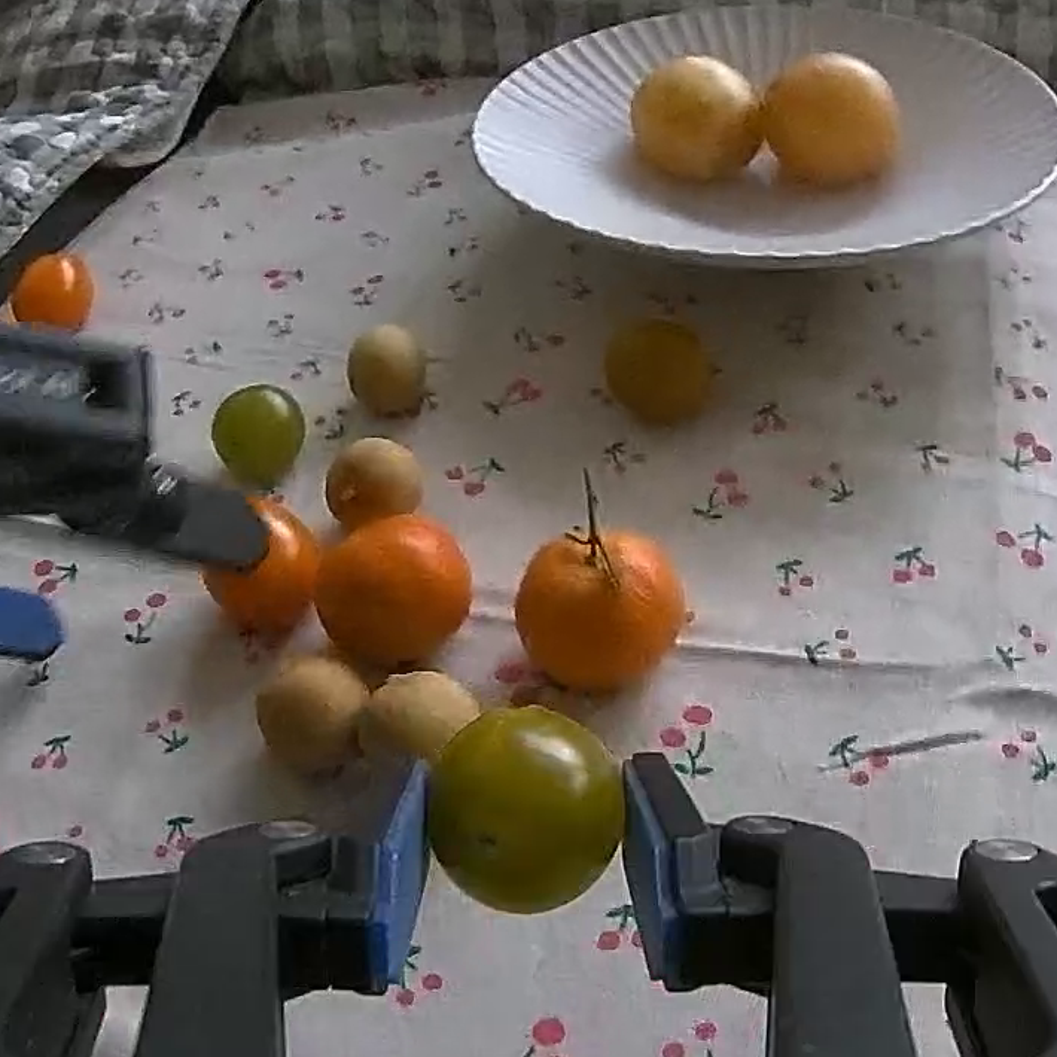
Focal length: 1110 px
- Can you estimate how wide the green tomato at (262, 429) actually is? Answer in a sentence.
- A grasp on the green tomato at (262, 429) requires a jaw opening of about 0.028 meters.
- Estimate depth: the white ribbed plate. Answer in a sentence.
- From where the picture was taken, the white ribbed plate is about 0.362 meters away.
- Estimate depth: the green tomato at (262, 429). Answer in a sentence.
- The z-distance from the camera to the green tomato at (262, 429) is 0.315 meters.
